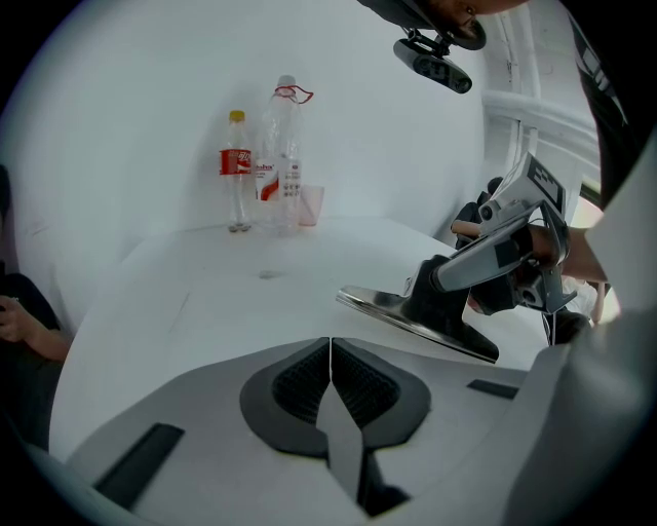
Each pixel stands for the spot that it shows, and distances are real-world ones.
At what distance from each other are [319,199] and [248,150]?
0.194 m

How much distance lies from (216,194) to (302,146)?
226 millimetres

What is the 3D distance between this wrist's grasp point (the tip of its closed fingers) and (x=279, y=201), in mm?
255

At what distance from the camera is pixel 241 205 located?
0.931 feet

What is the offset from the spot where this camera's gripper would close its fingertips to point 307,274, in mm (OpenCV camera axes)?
(-36, -38, 85)

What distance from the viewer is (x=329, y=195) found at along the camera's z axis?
1.409 feet

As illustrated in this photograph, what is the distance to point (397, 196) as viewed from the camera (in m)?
0.597

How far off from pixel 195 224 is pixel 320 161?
0.339 m

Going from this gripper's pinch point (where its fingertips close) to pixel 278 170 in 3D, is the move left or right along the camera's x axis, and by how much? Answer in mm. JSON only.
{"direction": "left", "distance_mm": 95}

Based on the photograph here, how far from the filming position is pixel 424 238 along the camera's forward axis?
42.9 cm

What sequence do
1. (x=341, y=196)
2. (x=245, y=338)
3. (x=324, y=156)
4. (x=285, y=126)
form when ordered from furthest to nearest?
1. (x=341, y=196)
2. (x=324, y=156)
3. (x=285, y=126)
4. (x=245, y=338)

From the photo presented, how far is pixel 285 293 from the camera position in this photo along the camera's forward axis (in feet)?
0.531

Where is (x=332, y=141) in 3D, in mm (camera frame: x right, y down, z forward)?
(6, -317, 344)

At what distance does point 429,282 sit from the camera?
12.9 centimetres

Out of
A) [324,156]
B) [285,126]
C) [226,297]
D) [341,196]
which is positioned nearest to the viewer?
[226,297]

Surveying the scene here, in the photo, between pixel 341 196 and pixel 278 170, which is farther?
pixel 341 196

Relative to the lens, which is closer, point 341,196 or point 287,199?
point 287,199

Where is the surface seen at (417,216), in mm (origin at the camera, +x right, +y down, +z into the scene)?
(478, -255, 766)

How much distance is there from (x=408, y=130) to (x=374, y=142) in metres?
0.196

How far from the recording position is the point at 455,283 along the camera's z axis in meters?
0.104

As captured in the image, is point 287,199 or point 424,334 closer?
point 424,334

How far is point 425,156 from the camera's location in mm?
559

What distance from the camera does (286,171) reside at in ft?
0.782

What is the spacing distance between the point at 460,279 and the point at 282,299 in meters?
0.162

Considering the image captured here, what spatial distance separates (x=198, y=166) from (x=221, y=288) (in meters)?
0.276

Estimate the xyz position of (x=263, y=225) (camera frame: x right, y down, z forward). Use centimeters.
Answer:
(-14.2, -7.9, 31.1)
